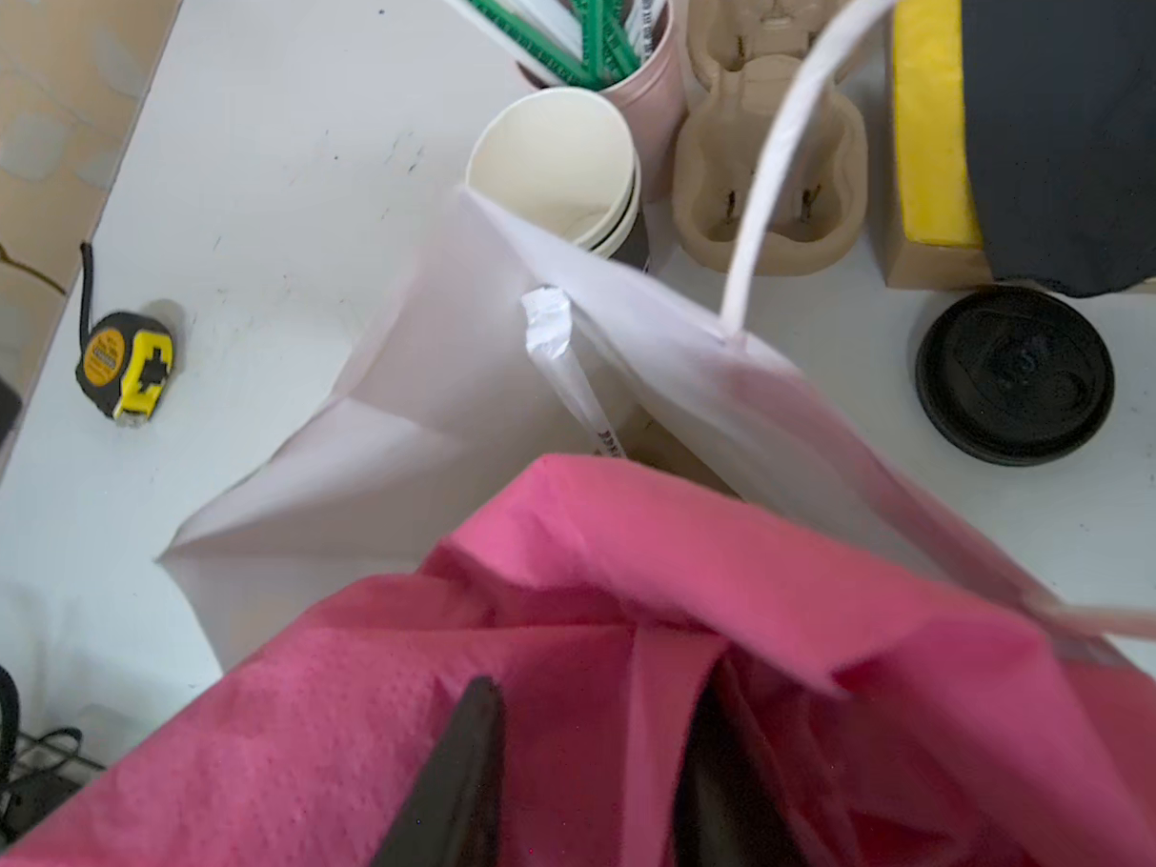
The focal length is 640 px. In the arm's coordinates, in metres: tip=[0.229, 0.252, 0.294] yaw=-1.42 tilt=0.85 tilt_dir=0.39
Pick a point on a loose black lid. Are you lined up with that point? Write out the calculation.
Loose black lid: pixel (1014, 375)
Spot straight below the gripper: (721, 624)
Gap right in the image ≈ 0.158 m
Gap up in the image ≈ 0.112 m
Image right, in the arm's axes = (cos(yaw), sin(yaw)) = (cos(-1.42), sin(-1.42)) = (0.150, -0.989)
Image up, in the arm's axes = (-sin(yaw), cos(yaw)) = (0.989, 0.150)
Move = gap right · image right + gap up · image up = 0.158 · (0.150, -0.989) + 0.112 · (0.989, 0.150) = (0.134, -0.139) m
New position = tip + move = (0.229, 0.252) + (0.134, -0.139) = (0.363, 0.113) m
Distance to move = √(0.134² + (-0.139)²) = 0.193 m
Lined up (within 0.02 m)? 0.193 ≥ 0.02, so no
